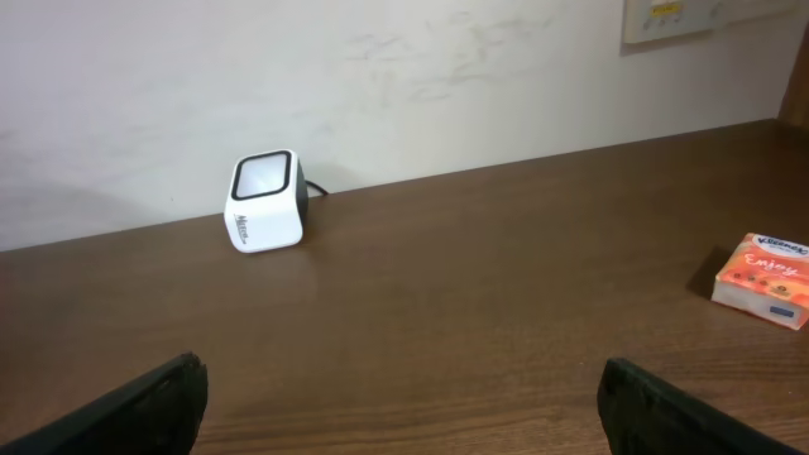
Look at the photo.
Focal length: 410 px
How far does the hand need to go straight ahead to be even with the red packet? I need it in millimeters. No need to be exact. 183 millimetres.
Do I correct left or right to get aligned with the red packet? Right.
